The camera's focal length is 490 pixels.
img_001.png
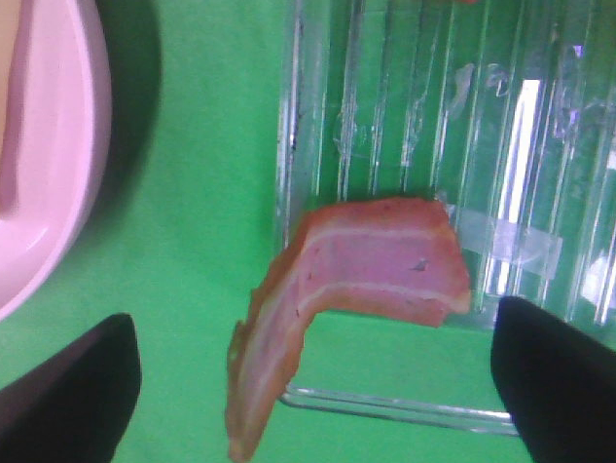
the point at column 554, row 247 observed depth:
17.8 cm
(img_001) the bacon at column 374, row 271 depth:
18.4 cm
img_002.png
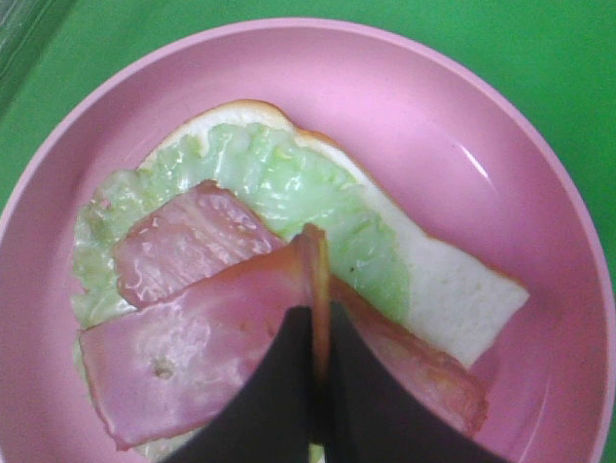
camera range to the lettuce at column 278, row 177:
16.8 cm
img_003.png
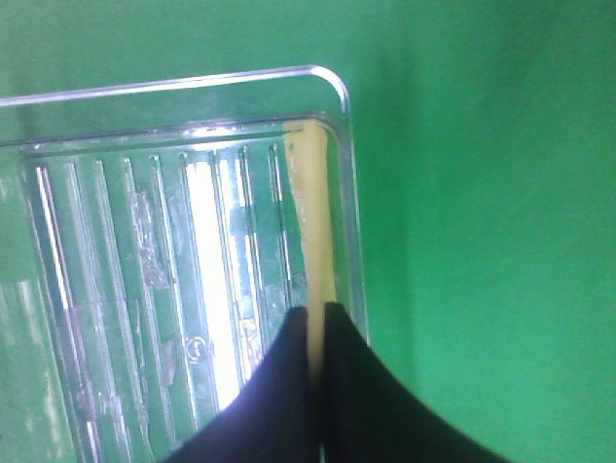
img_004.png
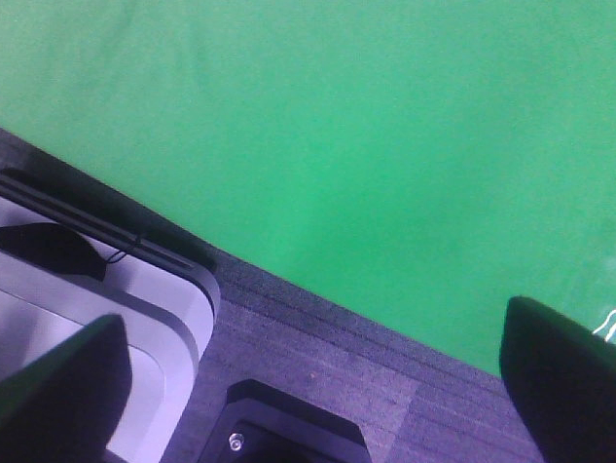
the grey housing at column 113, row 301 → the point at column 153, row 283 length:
28.9 cm
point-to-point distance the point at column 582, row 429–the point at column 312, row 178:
23.5 cm
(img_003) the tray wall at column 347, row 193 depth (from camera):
17.4 cm
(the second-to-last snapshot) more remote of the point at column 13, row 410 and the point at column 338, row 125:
the point at column 13, row 410
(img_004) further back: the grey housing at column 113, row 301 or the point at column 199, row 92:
the grey housing at column 113, row 301
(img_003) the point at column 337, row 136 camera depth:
16.9 cm
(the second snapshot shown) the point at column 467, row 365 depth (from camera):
16.3 cm
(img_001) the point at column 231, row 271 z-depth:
19.7 cm
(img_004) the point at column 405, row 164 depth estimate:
31.4 cm
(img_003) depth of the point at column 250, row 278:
18.5 cm
